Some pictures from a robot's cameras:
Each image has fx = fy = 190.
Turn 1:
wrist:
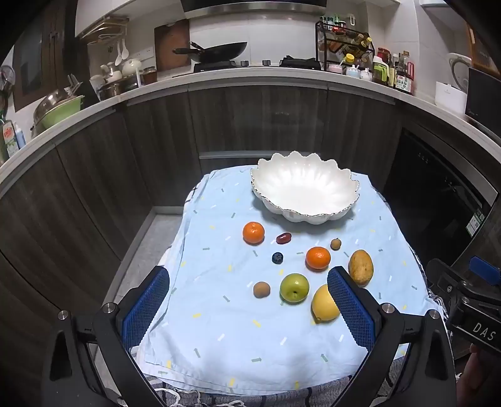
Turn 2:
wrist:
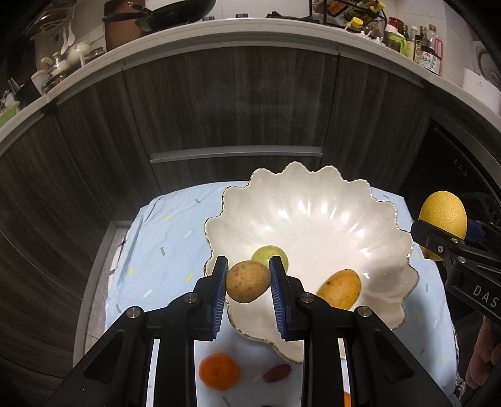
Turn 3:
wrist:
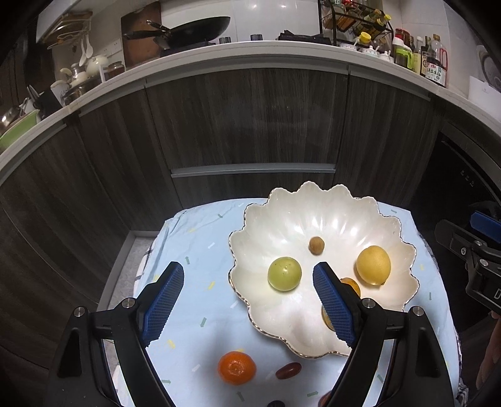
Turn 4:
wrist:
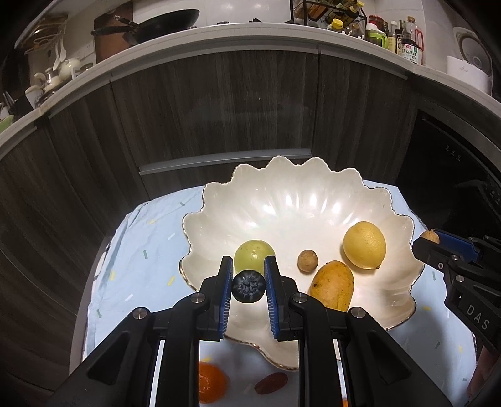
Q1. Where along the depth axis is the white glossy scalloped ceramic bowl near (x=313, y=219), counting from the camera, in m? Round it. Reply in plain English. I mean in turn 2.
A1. It's 0.30m away.

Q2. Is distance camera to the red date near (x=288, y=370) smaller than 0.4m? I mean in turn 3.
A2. Yep.

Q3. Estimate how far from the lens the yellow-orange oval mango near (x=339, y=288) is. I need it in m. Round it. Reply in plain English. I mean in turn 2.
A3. It's 0.19m away.

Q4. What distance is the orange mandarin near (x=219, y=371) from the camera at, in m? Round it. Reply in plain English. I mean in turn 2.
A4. Close to 0.14m.

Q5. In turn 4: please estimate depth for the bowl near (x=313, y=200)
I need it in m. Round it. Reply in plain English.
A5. It's 0.29m away.

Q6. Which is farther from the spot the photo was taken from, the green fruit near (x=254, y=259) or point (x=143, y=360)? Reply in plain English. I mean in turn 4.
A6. The green fruit near (x=254, y=259).

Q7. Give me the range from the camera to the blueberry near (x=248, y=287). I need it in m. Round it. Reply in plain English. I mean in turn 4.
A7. About 0.11m from the camera.

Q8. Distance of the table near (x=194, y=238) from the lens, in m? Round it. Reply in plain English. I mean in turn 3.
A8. Roughly 0.34m.

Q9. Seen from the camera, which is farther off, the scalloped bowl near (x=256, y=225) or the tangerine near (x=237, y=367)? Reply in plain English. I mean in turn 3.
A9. The scalloped bowl lies farther out.

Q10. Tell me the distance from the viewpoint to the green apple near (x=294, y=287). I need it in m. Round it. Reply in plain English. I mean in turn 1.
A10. About 0.28m from the camera.

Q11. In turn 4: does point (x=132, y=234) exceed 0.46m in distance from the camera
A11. Nope.

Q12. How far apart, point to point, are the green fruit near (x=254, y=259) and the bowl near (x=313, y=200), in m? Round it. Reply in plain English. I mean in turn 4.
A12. Around 0.15m.

